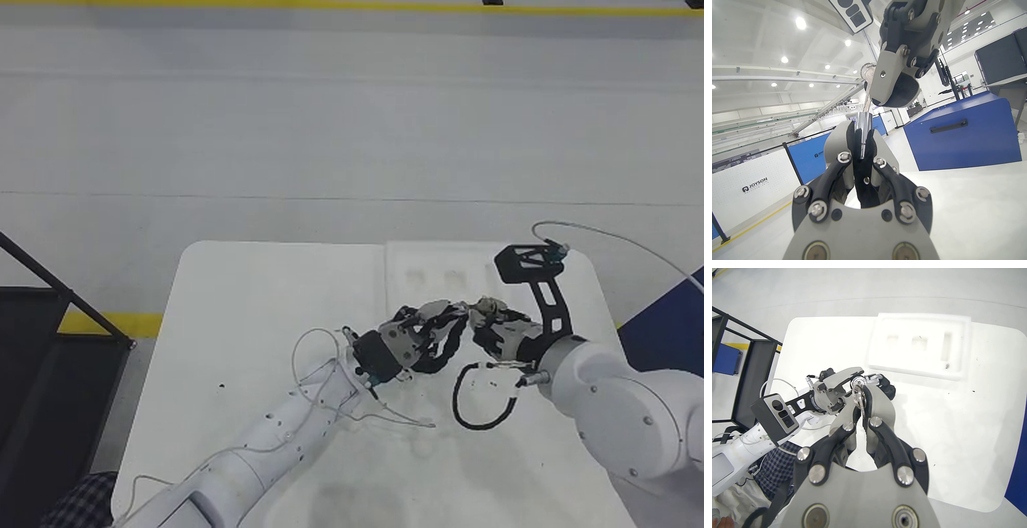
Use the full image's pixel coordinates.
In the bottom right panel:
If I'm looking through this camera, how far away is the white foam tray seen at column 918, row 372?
The white foam tray seen at column 918, row 372 sits about 38.5 cm away.

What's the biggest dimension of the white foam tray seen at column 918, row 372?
Somewhere around 31.6 cm.

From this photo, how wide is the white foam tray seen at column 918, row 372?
21.3 cm or so.

